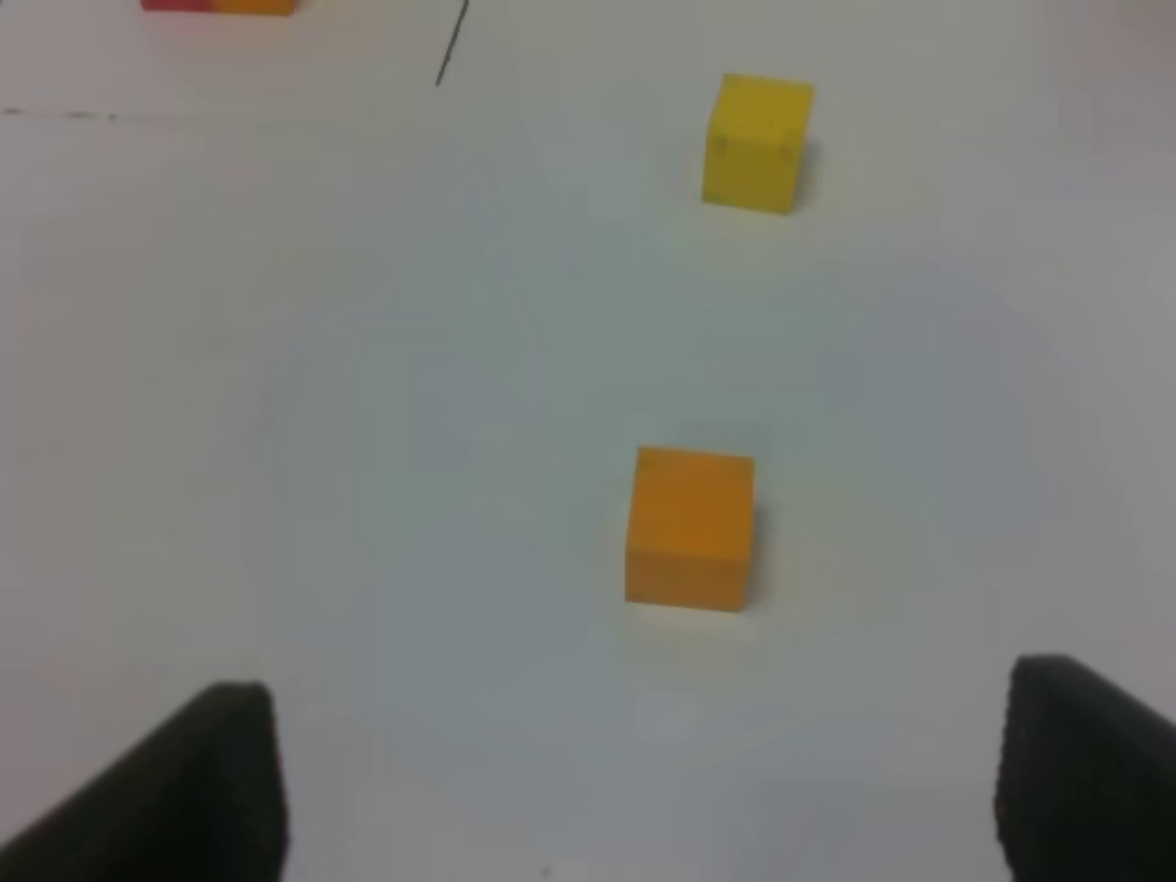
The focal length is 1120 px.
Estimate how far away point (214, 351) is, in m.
0.454
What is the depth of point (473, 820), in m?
0.344
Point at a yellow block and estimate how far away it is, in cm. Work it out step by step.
Pixel: (761, 114)
Edge pixels: (742, 206), (767, 80)
Span in pixels = √((767 - 742)² + (206 - 80)²) = 128 px
Physical span ≈ 5.4 cm
Depth = focal length × physical span / span in pixels = 1120 × 5.4 / 128 = 47.2 cm
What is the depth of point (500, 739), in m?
0.359
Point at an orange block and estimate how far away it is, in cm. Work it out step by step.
Pixel: (688, 546)
Edge pixels: (683, 605), (698, 453)
Span in pixels = √((698 - 683)² + (605 - 453)²) = 153 px
Physical span ≈ 5.2 cm
Depth = focal length × physical span / span in pixels = 1120 × 5.2 / 153 = 38.1 cm
